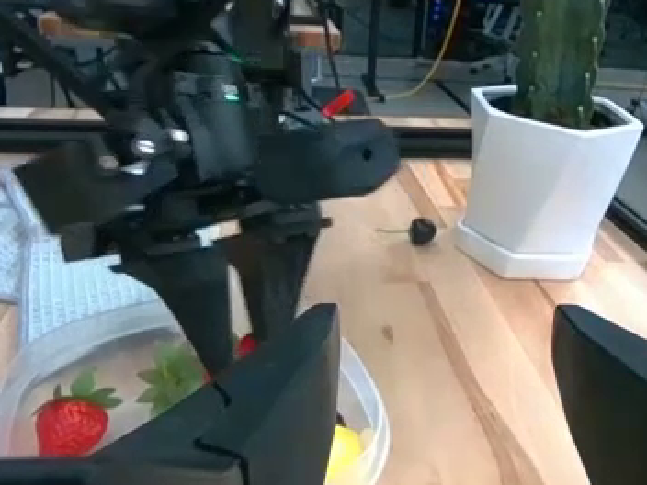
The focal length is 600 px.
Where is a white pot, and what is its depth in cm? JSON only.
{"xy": [548, 168], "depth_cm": 44.2}
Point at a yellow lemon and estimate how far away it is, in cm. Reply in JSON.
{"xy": [348, 451], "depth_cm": 25.2}
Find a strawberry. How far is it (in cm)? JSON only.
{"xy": [70, 416], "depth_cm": 28.3}
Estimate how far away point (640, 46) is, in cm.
417.2
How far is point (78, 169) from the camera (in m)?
0.21
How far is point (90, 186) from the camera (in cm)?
21.1
